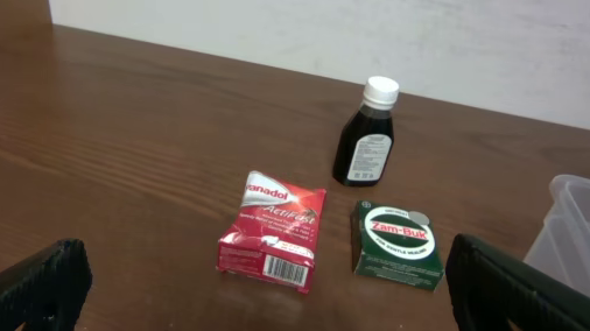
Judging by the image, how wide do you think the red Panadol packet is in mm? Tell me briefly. The red Panadol packet measures 60 millimeters across.
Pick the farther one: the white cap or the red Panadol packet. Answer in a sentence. From the camera's viewpoint, the farther of the white cap and the red Panadol packet is the white cap.
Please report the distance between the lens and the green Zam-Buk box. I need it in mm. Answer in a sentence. From where the picture was taken, the green Zam-Buk box is about 292 millimeters away.
